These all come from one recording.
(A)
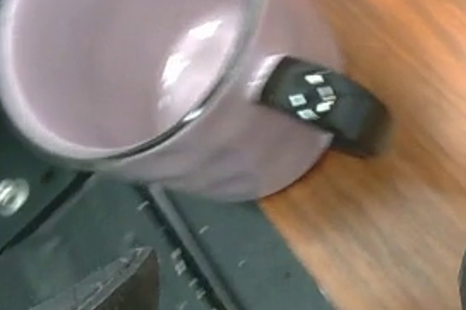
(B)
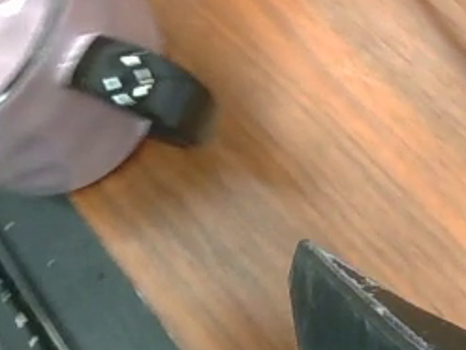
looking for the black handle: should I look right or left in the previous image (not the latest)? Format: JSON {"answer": "right"}
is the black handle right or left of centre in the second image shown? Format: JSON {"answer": "left"}
